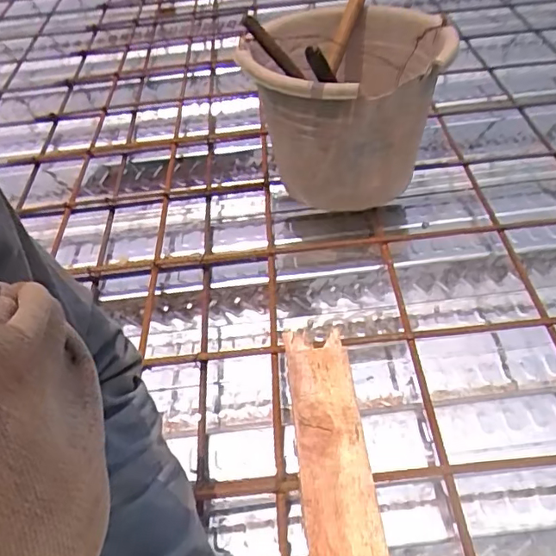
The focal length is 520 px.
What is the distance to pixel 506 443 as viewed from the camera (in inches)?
20.06

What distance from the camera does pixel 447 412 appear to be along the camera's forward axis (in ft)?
1.73

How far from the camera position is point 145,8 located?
55.58 inches

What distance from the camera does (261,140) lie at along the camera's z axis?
0.87m

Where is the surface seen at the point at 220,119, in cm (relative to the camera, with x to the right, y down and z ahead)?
(-11.8, -32.5, 106.5)

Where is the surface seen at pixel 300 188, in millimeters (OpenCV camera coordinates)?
(30, -119, 687)

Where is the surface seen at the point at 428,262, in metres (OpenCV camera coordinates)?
(0.202, -0.021, 0.694)

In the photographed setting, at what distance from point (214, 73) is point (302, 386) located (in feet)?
2.72

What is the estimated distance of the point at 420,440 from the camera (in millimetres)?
513

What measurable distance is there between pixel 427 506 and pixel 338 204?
373mm

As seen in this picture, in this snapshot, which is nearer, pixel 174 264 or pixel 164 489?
pixel 164 489

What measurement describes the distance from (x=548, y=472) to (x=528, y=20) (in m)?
1.06

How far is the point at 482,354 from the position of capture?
2.037 ft

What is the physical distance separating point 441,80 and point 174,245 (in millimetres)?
601

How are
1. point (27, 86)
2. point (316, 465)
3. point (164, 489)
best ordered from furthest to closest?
1. point (27, 86)
2. point (316, 465)
3. point (164, 489)

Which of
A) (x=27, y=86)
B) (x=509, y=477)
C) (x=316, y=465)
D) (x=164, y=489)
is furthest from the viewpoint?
(x=27, y=86)

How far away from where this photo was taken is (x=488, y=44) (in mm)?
1058

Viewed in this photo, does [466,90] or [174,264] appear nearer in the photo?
[174,264]

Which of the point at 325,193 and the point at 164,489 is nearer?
the point at 164,489

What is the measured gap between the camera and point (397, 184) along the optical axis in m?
0.66

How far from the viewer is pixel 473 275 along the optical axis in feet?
2.26

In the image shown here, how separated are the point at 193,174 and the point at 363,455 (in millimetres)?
632

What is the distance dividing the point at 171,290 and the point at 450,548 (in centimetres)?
43.6
